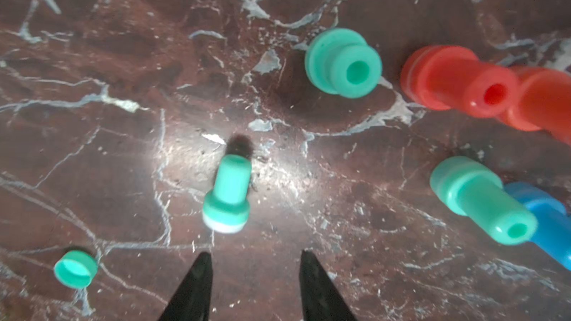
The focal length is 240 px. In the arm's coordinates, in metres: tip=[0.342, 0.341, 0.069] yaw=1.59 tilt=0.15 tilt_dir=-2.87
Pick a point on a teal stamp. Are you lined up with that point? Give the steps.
Teal stamp: at (226, 192)
Where the gripper would land: (260, 186)
Error right in the image ~ -0.017 m
Error up in the image ~ 0.007 m, ignoring height (the point only appears below the landing spot because of the viewpoint)
Image right, in the arm's axes = (cos(yaw), sin(yaw)) = (cos(1.59), sin(1.59)) = (-0.019, 1.000)
Image up, in the arm's axes = (-sin(yaw), cos(yaw)) = (-1.000, -0.019)
Move = error right * image right + error up * image up = -0.017 * (-0.019, 1.000) + 0.007 * (-1.000, -0.019) = (-0.007, -0.017) m
Goal = tip + move = (0.342, 0.341) + (-0.007, -0.017) = (0.335, 0.324) m
Length of the move = sqrt((-0.007)**2 + (-0.017)**2) = 0.018 m
Lined up (within 0.02 m)? 0.018 < 0.02, so yes
